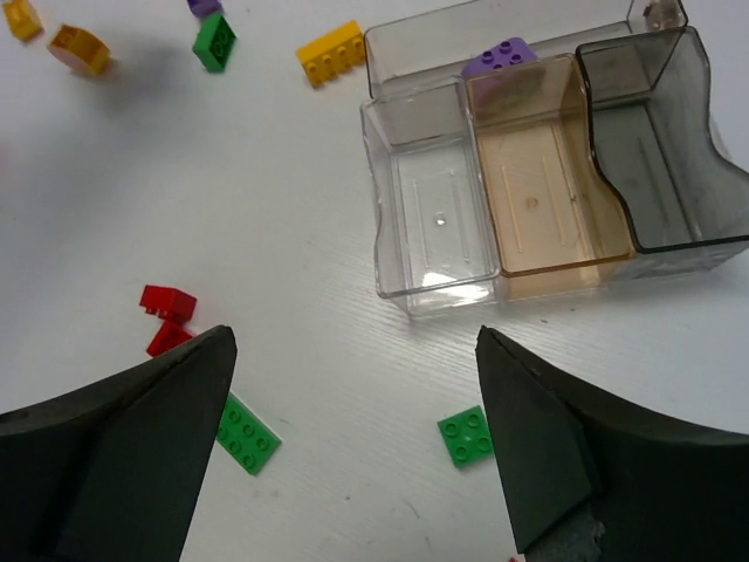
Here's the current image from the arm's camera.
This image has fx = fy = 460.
**Which object lies further away from the lens, the green square brick at (x=214, y=41) or the green lego at (x=242, y=436)?**
the green square brick

**Not the length, the width: how wide is the red lego at (x=170, y=303)? A rough figure will do.**
1in

